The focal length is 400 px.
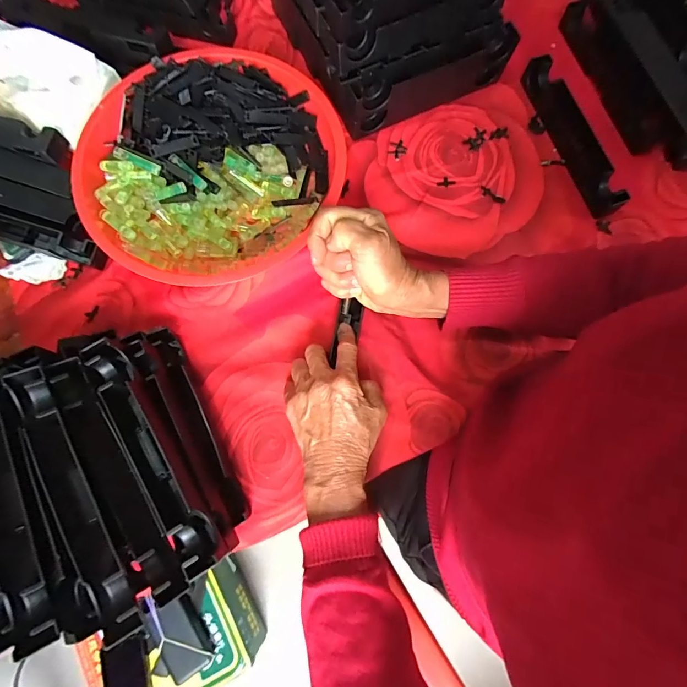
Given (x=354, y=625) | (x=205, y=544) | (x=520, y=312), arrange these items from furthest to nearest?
(x=520, y=312) > (x=205, y=544) > (x=354, y=625)

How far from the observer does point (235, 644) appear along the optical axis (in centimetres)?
73.0

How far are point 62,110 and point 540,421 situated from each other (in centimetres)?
53.6

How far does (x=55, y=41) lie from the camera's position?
0.388 meters

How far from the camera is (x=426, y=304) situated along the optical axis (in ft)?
1.158

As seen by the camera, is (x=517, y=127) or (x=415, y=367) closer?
(x=415, y=367)

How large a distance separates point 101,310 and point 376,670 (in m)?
0.404

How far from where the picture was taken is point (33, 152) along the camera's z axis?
409 mm

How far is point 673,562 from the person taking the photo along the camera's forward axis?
150mm

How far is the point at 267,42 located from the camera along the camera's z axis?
0.494 metres

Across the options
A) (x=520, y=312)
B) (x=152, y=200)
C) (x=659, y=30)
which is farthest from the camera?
(x=659, y=30)

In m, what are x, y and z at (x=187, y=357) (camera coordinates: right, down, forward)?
(-0.160, 0.014, 0.411)

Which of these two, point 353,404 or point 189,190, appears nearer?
point 353,404

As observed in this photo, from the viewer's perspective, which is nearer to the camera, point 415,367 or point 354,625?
point 354,625

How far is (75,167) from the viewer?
382mm

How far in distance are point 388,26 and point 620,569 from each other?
0.470m

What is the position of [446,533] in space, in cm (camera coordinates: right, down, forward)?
(10.1, 18.6, 39.5)

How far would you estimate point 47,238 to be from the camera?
16.80 inches

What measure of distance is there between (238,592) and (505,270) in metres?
0.787

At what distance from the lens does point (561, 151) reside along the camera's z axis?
0.464m

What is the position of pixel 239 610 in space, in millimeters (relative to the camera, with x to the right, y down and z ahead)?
(-197, 508, 765)

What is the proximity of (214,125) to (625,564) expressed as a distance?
44.8 cm

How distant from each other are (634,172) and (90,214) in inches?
23.00
